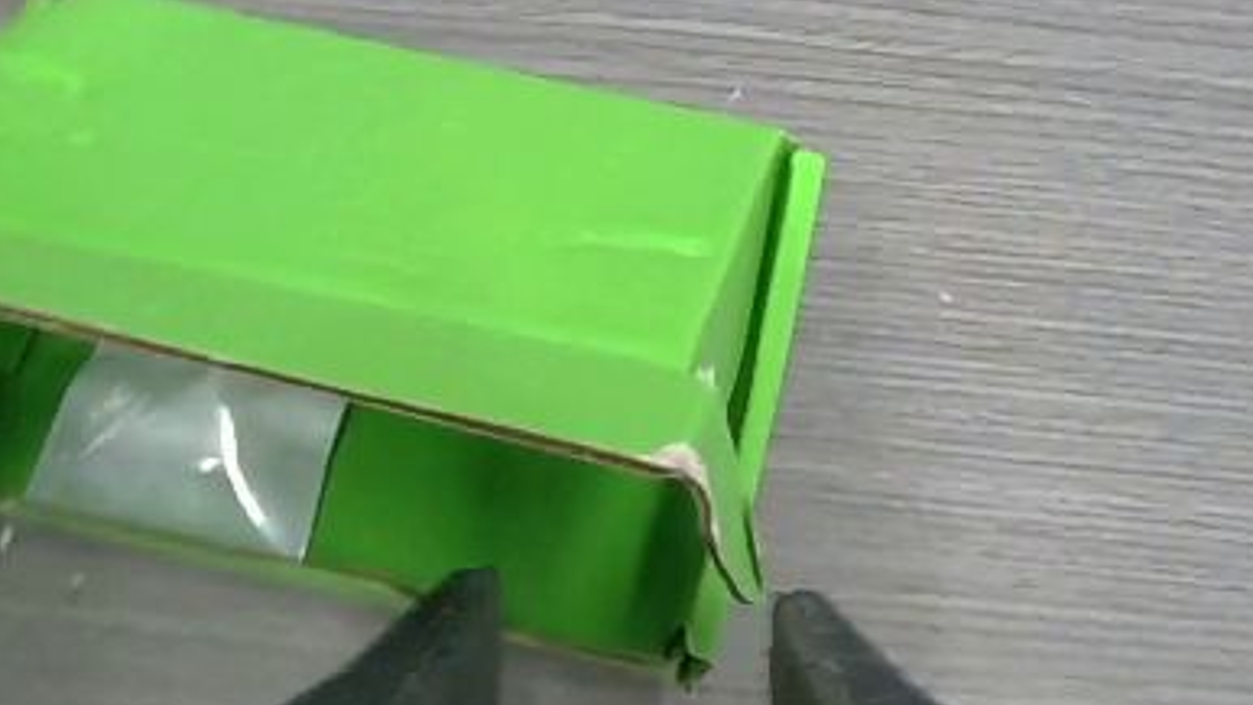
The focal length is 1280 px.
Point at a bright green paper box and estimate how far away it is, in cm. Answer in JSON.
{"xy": [530, 284], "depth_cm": 14.3}
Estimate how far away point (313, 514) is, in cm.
20.3
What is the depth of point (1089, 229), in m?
0.226
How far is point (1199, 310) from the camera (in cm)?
22.2
